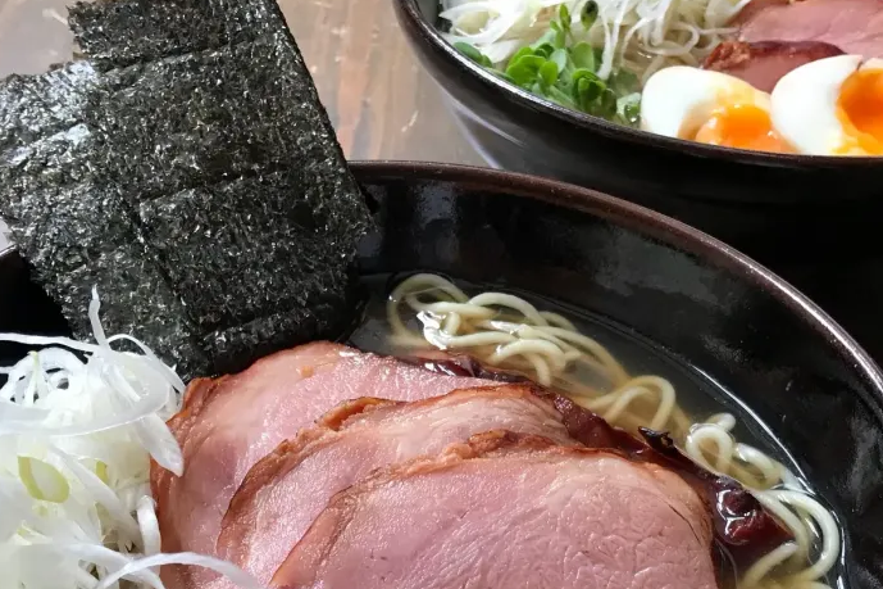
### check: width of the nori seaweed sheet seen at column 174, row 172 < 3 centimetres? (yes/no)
No

